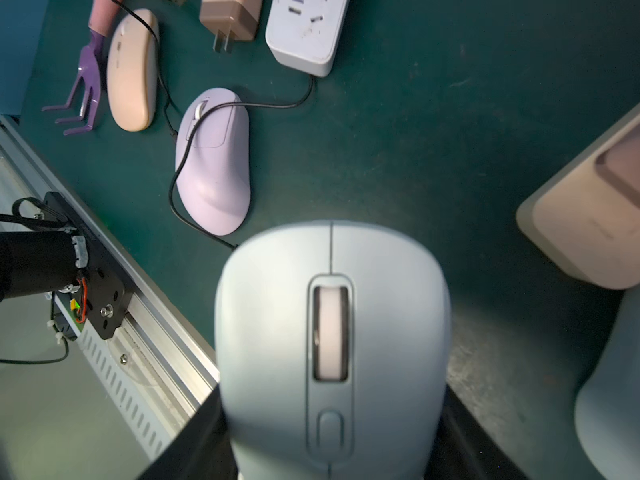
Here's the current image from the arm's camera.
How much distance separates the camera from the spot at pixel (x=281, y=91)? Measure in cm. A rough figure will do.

approx. 21 cm

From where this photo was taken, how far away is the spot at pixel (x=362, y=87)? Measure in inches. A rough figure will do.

approx. 7 in

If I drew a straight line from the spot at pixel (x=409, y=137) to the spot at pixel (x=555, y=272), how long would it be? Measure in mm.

approx. 106 mm

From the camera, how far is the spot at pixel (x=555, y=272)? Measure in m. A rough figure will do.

approx. 0.14 m

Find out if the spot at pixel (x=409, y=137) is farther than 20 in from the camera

no

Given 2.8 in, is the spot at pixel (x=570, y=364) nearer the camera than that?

no

